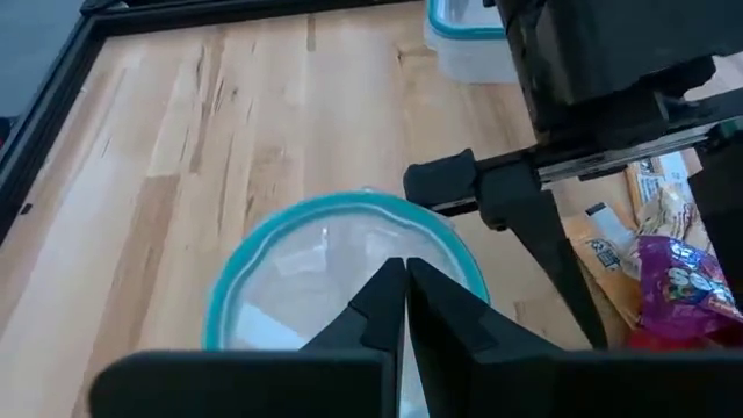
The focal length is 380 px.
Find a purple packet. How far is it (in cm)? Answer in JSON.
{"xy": [690, 309], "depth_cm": 17.8}
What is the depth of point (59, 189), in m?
0.290
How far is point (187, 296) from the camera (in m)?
0.236
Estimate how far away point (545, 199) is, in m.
0.157
